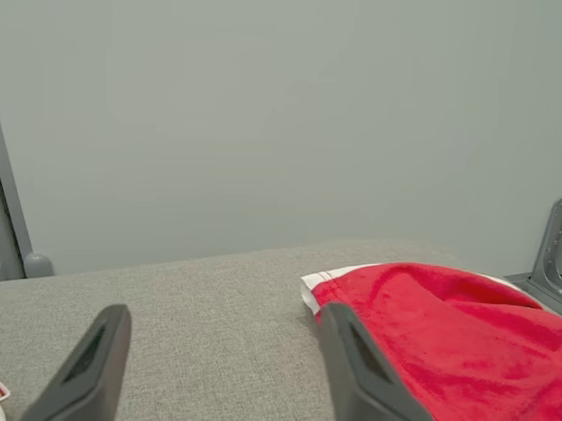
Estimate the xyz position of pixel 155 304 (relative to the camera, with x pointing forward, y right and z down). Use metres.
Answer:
(0.342, -0.094, 0.071)

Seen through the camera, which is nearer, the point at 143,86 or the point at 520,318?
the point at 520,318

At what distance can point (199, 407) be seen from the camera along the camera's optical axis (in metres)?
0.25

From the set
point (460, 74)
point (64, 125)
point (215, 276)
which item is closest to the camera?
point (215, 276)

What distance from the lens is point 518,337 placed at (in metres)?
0.29

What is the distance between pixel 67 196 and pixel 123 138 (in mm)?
119

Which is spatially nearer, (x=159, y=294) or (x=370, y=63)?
(x=159, y=294)

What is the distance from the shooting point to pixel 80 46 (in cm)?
57.7

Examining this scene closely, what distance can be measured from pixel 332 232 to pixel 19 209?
0.48m

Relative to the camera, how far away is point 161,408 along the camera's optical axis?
24.4 cm

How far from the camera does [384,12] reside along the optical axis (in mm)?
679

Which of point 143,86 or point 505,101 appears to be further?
point 505,101

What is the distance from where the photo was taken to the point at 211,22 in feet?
2.02

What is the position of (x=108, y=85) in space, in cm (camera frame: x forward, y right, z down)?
(60.5, -22.6, -16.4)

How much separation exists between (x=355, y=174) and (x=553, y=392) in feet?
1.83

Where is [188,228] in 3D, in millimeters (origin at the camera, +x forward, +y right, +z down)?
(719, -144, 28)

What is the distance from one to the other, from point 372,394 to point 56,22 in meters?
0.62

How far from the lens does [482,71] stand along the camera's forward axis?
2.490ft

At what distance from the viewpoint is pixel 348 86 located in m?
0.71

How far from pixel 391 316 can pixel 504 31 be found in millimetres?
623

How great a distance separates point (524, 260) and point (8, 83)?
3.013 feet

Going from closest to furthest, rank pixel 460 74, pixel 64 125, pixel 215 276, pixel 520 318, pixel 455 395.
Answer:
1. pixel 455 395
2. pixel 520 318
3. pixel 215 276
4. pixel 64 125
5. pixel 460 74

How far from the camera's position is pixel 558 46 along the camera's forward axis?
780 millimetres
